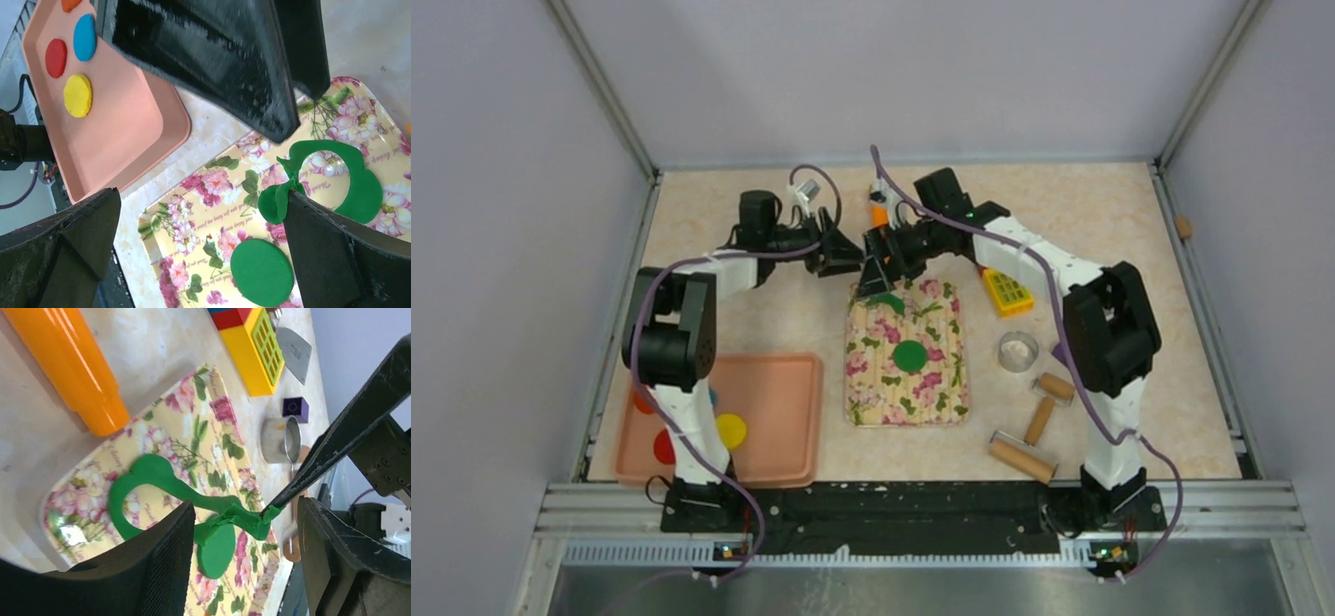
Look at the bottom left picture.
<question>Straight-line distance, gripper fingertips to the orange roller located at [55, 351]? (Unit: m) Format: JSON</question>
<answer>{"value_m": 0.125}</answer>
